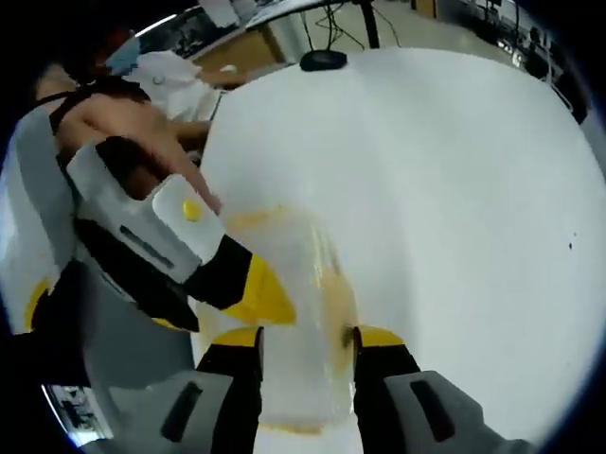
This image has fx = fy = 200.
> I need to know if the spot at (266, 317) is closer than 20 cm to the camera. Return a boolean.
true
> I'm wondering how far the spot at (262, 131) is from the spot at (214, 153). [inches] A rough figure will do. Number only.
4
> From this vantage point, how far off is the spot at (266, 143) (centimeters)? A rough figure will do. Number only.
28
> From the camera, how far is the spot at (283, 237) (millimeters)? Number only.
224
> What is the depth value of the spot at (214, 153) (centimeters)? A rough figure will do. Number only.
31
